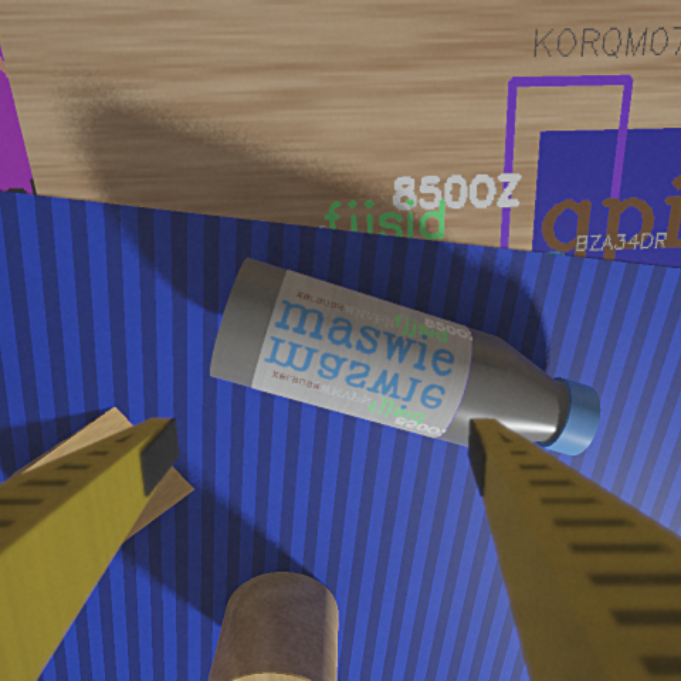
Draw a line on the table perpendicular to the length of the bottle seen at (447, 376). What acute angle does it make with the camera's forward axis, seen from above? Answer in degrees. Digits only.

18

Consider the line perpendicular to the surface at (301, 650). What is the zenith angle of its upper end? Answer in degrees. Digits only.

90

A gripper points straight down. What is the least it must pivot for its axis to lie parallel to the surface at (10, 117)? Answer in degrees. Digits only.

90

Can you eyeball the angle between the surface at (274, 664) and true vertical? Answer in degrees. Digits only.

2

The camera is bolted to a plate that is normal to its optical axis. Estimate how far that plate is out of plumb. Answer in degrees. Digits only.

69

